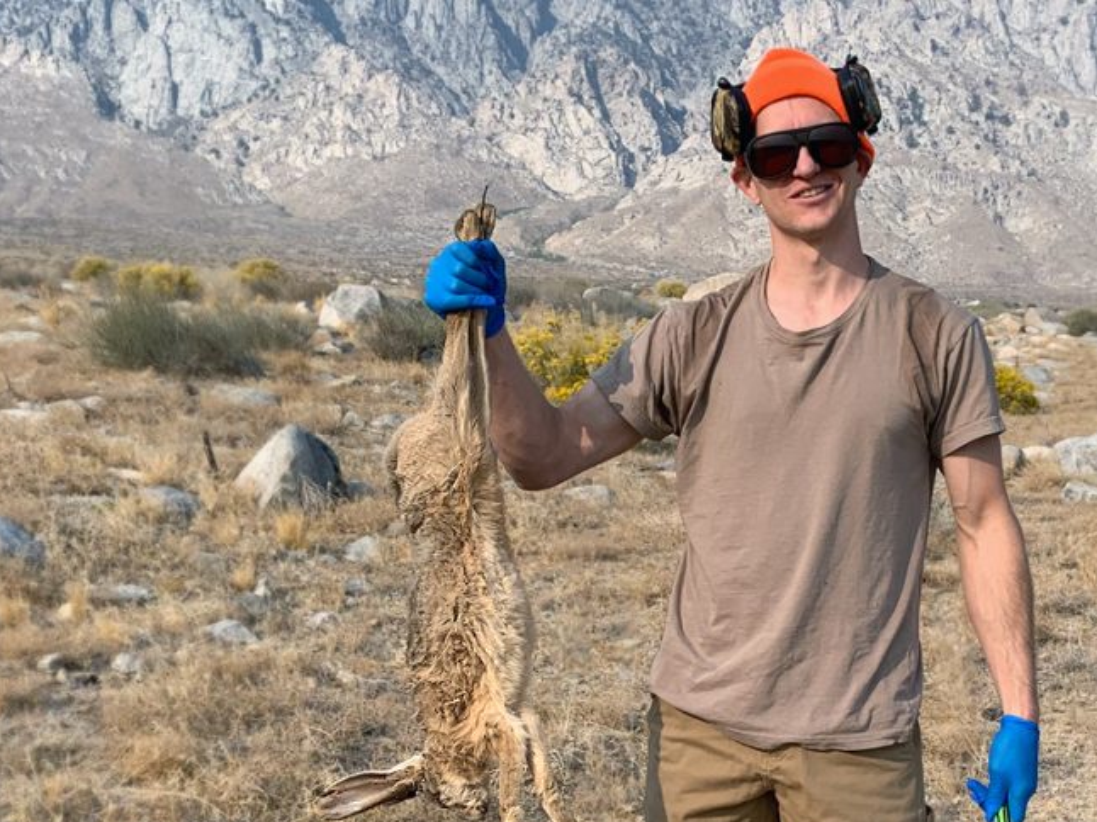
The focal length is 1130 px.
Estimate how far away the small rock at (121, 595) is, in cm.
657.4
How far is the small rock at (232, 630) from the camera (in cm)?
604.3
